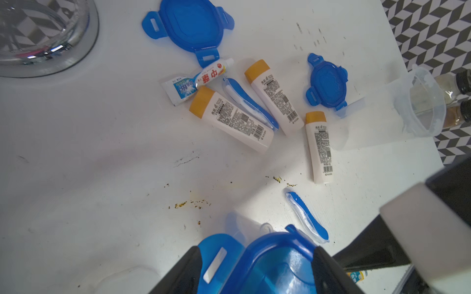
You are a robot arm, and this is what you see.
Q: In this picture, how far from the camera is the blue lid @ [192, 21]?
A: 23.7 centimeters
Q: The white bottle @ [211, 107] — depth?
A: 22.1 centimeters
Q: Depth-wise, which is further back, the toothbrush @ [319, 232] or the toothpaste tube @ [180, 87]?
A: the toothbrush
